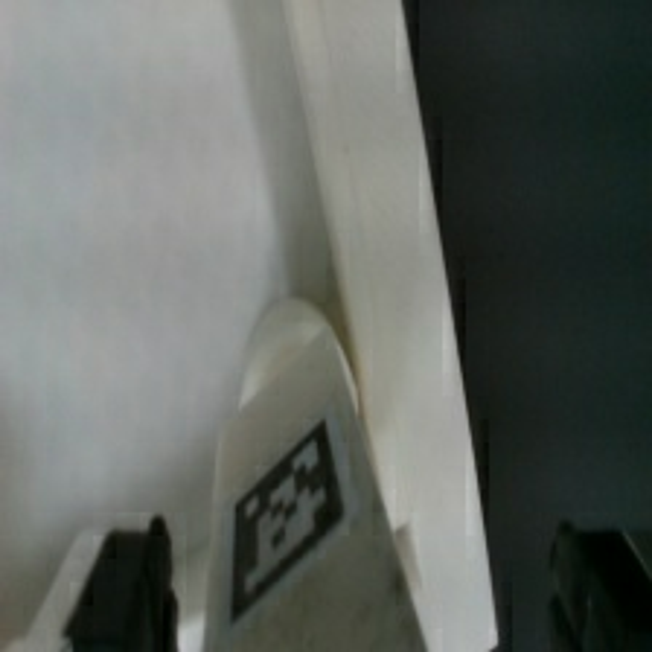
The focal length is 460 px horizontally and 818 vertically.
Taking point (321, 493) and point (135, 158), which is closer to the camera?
point (321, 493)

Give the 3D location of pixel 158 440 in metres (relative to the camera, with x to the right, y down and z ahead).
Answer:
(-0.054, 0.021, 0.144)

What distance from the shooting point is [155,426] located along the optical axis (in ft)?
0.472

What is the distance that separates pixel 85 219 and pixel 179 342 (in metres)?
0.033

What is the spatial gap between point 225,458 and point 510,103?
0.110 meters

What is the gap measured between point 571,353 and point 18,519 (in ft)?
0.601

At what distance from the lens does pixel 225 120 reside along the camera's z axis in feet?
0.454

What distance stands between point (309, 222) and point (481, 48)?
0.063m

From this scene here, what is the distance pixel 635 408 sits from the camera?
16.7 cm

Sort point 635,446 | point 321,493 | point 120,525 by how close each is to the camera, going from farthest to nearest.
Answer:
point 635,446 > point 120,525 > point 321,493

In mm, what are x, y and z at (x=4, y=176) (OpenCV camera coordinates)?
(-94, -23, 132)

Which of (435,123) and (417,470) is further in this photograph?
(435,123)

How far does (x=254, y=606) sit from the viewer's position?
77 mm

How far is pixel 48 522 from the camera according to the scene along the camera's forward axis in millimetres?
142

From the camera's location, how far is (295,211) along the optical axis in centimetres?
14.3

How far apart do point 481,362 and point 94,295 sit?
0.408 ft

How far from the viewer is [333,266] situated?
14.6 cm

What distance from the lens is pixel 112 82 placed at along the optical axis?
5.27 inches

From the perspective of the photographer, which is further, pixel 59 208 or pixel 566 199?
pixel 566 199

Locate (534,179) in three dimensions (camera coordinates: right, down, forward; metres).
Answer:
(0.068, -0.027, 0.154)

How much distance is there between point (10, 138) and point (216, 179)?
5.8cm

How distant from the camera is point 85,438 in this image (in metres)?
0.142

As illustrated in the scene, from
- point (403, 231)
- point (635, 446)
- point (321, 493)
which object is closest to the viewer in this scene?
point (321, 493)
